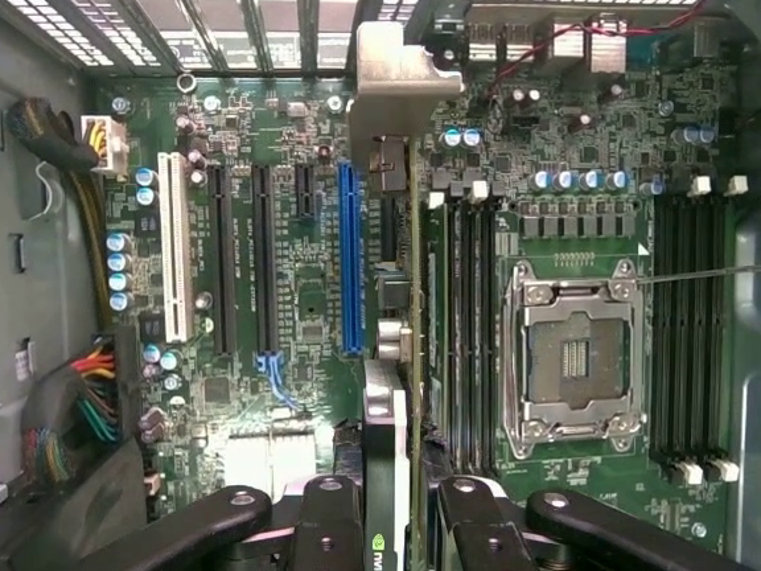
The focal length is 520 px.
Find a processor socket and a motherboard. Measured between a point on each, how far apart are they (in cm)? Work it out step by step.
Processor socket: pixel (570, 331), depth ≈ 26.7 cm
Motherboard: pixel (259, 262), depth ≈ 24.9 cm
Difference in the image plane ≈ 16.0 cm
Depth difference = 26.7 - 24.9 = 1.8 cm
Total distance = √(difference in the image plane² + depth difference²) = √(16.0² + 1.8²) = 16.1 cm
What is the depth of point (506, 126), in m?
0.256
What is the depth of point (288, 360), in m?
0.257
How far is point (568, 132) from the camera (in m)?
0.262
